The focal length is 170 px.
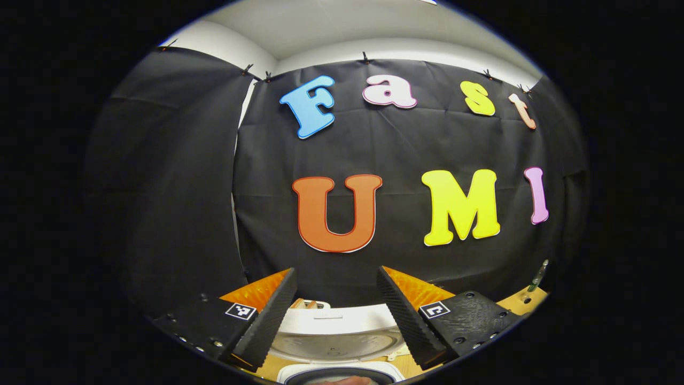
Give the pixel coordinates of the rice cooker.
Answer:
[336, 369]

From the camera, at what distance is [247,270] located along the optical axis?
0.542 metres

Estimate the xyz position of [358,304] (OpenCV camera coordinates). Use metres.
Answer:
(0.060, 0.429, 0.478)

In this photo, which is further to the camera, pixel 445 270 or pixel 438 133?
pixel 438 133

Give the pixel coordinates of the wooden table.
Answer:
(515,302)

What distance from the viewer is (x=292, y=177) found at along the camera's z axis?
0.577 m

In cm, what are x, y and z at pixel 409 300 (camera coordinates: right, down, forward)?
(4.3, 7.4, 8.2)

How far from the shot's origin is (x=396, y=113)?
1.758 feet

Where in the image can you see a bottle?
(538, 276)

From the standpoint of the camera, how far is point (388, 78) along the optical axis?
1.790 ft

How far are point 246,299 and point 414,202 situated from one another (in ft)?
1.711

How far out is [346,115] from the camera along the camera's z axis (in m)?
0.571

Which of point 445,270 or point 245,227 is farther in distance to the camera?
point 245,227

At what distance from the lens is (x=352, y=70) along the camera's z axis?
1.917 ft

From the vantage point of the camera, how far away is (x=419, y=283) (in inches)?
4.02

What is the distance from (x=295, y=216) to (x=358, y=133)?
38.7 cm

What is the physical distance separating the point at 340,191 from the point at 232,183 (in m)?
0.420

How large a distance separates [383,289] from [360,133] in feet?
1.812

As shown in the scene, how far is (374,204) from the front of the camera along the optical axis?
1.720ft
